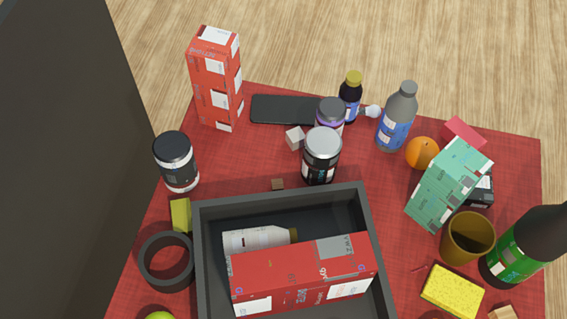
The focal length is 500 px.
Say the depth of the cup at (467,237). Answer: About 35 inches.
Is point (270,262) set back farther from the camera than the cube at (295,138)? (yes/no) Answer: No.
Does the block at (277,184) or point (512,237) sit farther from the camera? Answer: The block at (277,184).
Tell me the distance from the viewpoint to point (176,280). Answer: About 32 inches.
Work out whether point (472,164) or point (503,166) is the more distant one. Answer: Point (503,166).
How far does the camera sit from point (386,275)? Answer: About 32 inches.
